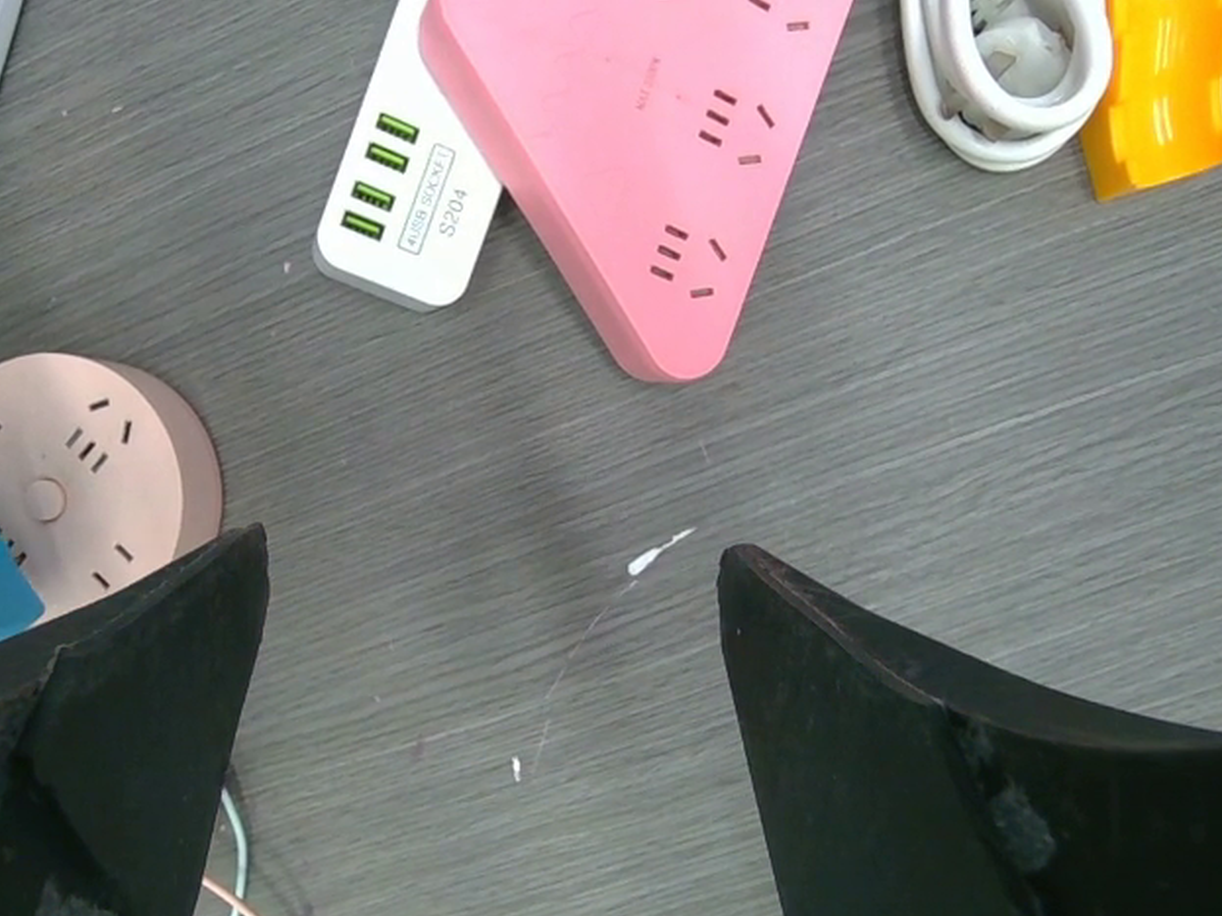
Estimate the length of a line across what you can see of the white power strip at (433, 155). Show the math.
Physical size ≈ 4.5 cm
Edge pixels: (353, 127), (495, 177)
Apparent size = √((495 − 353)² + (177 − 127)²) = 151 px
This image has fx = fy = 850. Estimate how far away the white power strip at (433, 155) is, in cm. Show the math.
Distance = focal length × physical size ÷ apparent size = 850 × 4.5 ÷ 151 = 25.3 cm
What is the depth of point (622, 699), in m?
0.288
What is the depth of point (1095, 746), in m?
0.057
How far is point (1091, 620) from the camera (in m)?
0.267
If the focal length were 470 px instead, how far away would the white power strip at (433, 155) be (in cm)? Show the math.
Distance = focal length × physical size ÷ apparent size = 470 × 4.5 ÷ 151 = 14.0 cm
